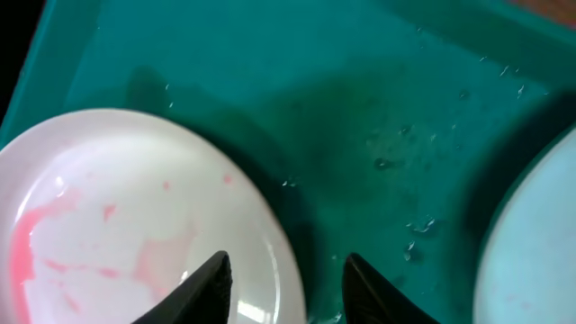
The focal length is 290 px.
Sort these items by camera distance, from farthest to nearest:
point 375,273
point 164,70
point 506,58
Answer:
point 164,70 > point 506,58 > point 375,273

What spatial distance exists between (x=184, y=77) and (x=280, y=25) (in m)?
0.05

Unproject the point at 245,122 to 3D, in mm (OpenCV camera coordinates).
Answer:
(-20, -19, 146)

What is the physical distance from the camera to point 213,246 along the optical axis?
14.7cm

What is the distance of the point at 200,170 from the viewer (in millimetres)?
143

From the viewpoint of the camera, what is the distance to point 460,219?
0.440 feet

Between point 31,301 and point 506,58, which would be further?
point 31,301

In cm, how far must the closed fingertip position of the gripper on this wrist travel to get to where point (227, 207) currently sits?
5.7

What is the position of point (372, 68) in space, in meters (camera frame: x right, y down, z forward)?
(0.040, -0.043, 0.135)

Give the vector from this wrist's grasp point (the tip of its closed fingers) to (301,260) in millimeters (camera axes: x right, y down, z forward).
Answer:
(8, 15, 52)

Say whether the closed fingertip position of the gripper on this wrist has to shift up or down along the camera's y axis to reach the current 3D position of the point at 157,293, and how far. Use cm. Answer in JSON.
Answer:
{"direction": "down", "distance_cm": 3.6}

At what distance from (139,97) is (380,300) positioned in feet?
0.48

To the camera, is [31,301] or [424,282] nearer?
[424,282]

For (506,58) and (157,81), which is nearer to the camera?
(506,58)

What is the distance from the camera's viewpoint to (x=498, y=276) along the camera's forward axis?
12.2 cm

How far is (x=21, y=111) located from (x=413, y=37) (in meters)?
0.20

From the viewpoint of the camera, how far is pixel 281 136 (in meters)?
0.14

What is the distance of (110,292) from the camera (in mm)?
158

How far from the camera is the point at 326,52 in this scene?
0.451 feet

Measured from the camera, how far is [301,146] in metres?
0.14

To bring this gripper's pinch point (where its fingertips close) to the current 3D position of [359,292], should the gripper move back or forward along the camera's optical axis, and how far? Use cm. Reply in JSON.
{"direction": "back", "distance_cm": 2.0}

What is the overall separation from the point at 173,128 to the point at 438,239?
136mm

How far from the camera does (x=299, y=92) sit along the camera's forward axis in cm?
14.1

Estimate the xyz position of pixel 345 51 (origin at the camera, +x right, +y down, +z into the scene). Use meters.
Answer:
(0.028, -0.051, 0.136)

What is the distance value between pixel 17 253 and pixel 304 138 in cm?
17.2

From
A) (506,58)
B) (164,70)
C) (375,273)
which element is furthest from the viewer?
(164,70)

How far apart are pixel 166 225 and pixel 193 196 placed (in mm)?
22
